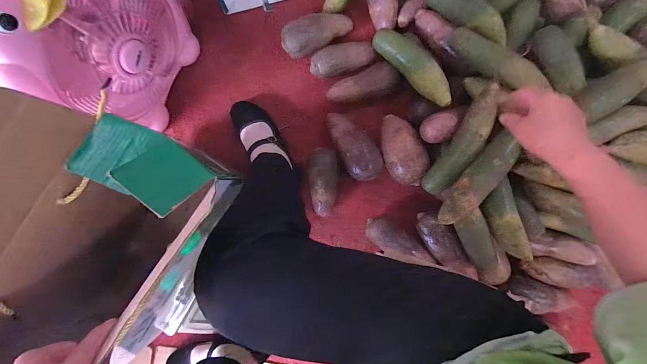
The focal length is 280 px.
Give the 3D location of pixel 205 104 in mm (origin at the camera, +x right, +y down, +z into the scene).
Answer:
(-289, -190, 695)

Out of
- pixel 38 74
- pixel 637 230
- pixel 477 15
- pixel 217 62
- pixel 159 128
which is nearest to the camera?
pixel 637 230

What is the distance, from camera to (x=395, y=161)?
0.599m

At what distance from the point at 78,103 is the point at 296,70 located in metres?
0.446

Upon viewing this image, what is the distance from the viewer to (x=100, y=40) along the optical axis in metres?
0.480

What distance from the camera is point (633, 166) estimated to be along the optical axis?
508 mm

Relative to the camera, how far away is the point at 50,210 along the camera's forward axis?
0.325 m

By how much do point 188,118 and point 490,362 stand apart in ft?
2.352

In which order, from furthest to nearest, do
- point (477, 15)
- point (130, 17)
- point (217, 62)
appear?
point (217, 62) → point (477, 15) → point (130, 17)

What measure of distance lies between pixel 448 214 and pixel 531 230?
0.572 feet

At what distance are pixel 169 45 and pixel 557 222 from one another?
893 mm

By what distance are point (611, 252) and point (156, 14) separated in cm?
79.8

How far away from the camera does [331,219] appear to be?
678mm

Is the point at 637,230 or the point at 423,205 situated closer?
the point at 637,230

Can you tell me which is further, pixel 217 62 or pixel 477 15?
pixel 217 62

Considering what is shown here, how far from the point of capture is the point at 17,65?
37.5 centimetres

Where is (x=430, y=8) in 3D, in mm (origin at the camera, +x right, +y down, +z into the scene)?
(233, -378, 618)

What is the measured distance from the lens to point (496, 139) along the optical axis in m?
0.536

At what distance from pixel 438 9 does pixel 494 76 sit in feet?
0.645

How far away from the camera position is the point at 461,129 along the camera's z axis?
574 millimetres

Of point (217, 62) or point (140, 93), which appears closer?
point (140, 93)

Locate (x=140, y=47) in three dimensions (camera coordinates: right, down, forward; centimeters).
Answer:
(-34.1, -25.2, 53.0)

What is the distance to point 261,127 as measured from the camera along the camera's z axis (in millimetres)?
604
